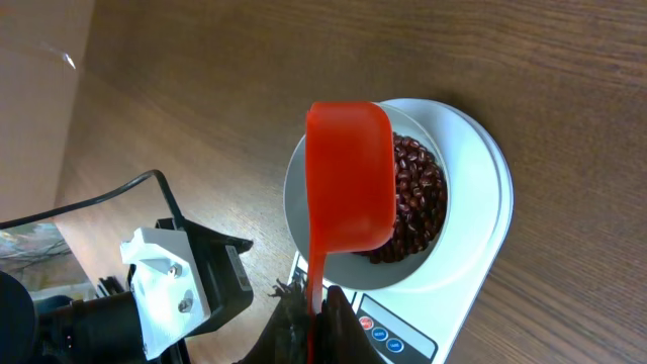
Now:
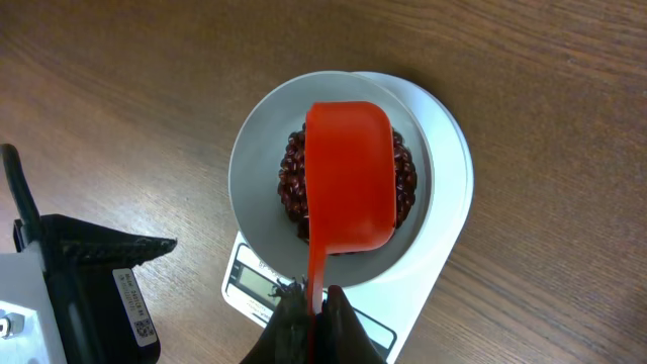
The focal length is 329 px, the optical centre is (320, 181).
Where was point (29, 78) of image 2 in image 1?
[153, 119]
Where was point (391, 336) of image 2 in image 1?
[432, 346]
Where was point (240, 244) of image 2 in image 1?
[299, 253]
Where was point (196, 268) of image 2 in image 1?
[267, 273]
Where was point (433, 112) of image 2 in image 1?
[463, 131]
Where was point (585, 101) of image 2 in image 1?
[640, 111]
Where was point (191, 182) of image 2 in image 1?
[264, 199]
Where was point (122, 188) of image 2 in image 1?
[213, 204]
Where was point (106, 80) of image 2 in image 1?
[204, 117]
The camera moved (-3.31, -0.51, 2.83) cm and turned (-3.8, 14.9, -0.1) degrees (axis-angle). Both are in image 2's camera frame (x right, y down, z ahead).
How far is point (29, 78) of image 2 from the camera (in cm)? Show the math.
Same point in image 1: (153, 119)
Lens distortion: small
Without the rotation = (153, 119) rotated by (3.8, -14.9, 0.1) degrees = (21, 81)
Shift in x = 21 - 29 = -8 px, too small to triangulate
Estimated depth ≈ 41.4 cm
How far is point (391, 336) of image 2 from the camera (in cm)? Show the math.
Same point in image 1: (432, 346)
Lens distortion: small
Without the rotation = (432, 346) rotated by (3.8, -14.9, 0.1) degrees = (340, 312)
Shift in x = 340 - 391 = -51 px
Pixels from centre = 340 - 320 = 20 px
Depth = (focal length · move right - pixels from centre · move ahead) / shift = (329 · (-3.31) - 20 · 2.83) / (-51) = (-1088.99 - 56.6) / (-51) = -1145.59 / (-51) = 22.5 cm
